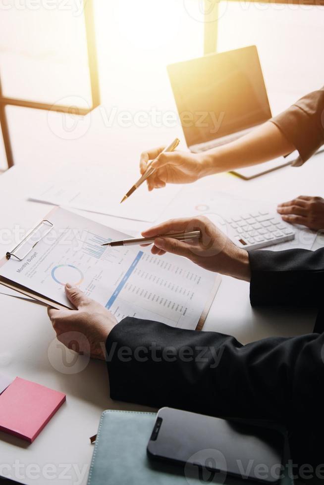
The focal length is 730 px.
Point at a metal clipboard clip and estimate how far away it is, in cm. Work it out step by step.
Position in the image: (28, 239)
Opposite edges: (7, 259), (51, 222)
Apparent size = sqrt((51 - 7)^2 + (259 - 222)^2) = 57 px
Real size ≈ 8.4 cm
Depth = focal length * real size / apparent size = 730 * 8.4 / 57 = 107.6 cm
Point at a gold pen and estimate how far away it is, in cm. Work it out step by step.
Position in the image: (149, 240)
Opposite edges: (102, 244), (199, 234)
Apparent size = sqrt((199 - 102)^2 + (244 - 234)^2) = 98 px
Real size ≈ 14.0 cm
Depth = focal length * real size / apparent size = 730 * 14.0 / 98 = 104.3 cm
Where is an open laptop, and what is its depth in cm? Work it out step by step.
Position in the image: (222, 101)
Opposite edges: (201, 57), (257, 175)
Apparent size = sqrt((257 - 201)^2 + (175 - 57)^2) = 131 px
Real size ≈ 25.2 cm
Depth = focal length * real size / apparent size = 730 * 25.2 / 131 = 140.4 cm
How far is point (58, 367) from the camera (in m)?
0.951
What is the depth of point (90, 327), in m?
0.952
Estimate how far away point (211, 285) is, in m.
1.069
